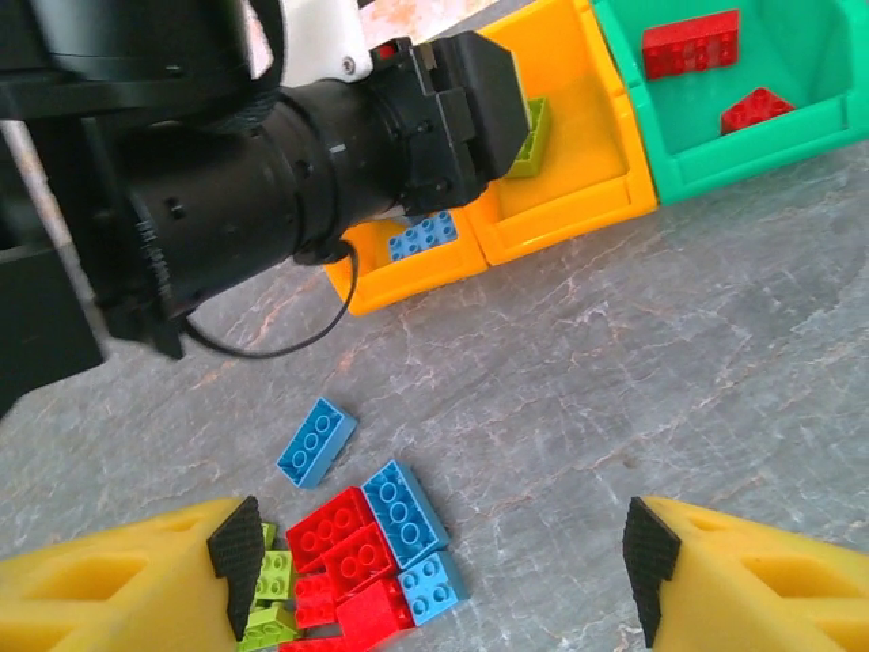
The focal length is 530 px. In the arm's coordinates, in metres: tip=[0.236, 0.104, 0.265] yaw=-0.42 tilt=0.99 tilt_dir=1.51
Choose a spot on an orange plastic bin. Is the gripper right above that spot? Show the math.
Orange plastic bin: pixel (607, 150)
Spot straight below the gripper: (656, 555)
Error right in the picture ≈ 0.014 m (measured parallel to the ground, though from here the point appears left of the landing spot)
Error up in the picture ≈ 0.285 m
Picture right, in the arm's axes = (cos(yaw), sin(yaw)) = (cos(-0.42), sin(-0.42)) = (0.913, -0.408)
Picture up, in the arm's axes = (-sin(yaw), cos(yaw)) = (0.408, 0.913)
Move = error right · picture right + error up · picture up = 0.014 · (0.913, -0.408) + 0.285 · (0.408, 0.913) = (0.129, 0.254) m
Goal = tip + move = (0.236, 0.104) + (0.129, 0.254) = (0.365, 0.358) m
Length of the move = √(0.129² + 0.254²) = 0.285 m
Lined up (within 0.02 m)? 0.285 ≥ 0.02, so no
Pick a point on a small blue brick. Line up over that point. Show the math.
Small blue brick: pixel (432, 584)
Spot straight below the gripper: (656, 555)
Error right in the picture ≈ -0.131 m
Error up in the picture ≈ -0.015 m
Picture right, in the arm's axes = (cos(yaw), sin(yaw)) = (cos(-0.42), sin(-0.42)) = (0.913, -0.408)
Picture up, in the arm's axes = (-sin(yaw), cos(yaw)) = (0.408, 0.913)
Move = error right · picture right + error up · picture up = -0.131 · (0.913, -0.408) + (-0.015) · (0.408, 0.913) = (-0.126, 0.040) m
Goal = tip + move = (0.236, 0.104) + (-0.126, 0.040) = (0.110, 0.144) m
Length of the move = √((-0.126)² + 0.040²) = 0.132 m
Lined up to begin with (within 0.02 m)? 0.132 ≥ 0.02, so no
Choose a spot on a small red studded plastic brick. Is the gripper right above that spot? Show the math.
Small red studded plastic brick: pixel (345, 512)
Spot straight below the gripper: (656, 555)
Error right in the picture ≈ -0.201 m
Error up in the picture ≈ 0.031 m
Picture right, in the arm's axes = (cos(yaw), sin(yaw)) = (cos(-0.42), sin(-0.42)) = (0.913, -0.408)
Picture up, in the arm's axes = (-sin(yaw), cos(yaw)) = (0.408, 0.913)
Move = error right · picture right + error up · picture up = -0.201 · (0.913, -0.408) + 0.031 · (0.408, 0.913) = (-0.171, 0.110) m
Goal = tip + move = (0.236, 0.104) + (-0.171, 0.110) = (0.065, 0.214) m
Length of the move = √((-0.171)² + 0.110²) = 0.203 m
Lined up (within 0.02 m)? 0.203 ≥ 0.02, so no
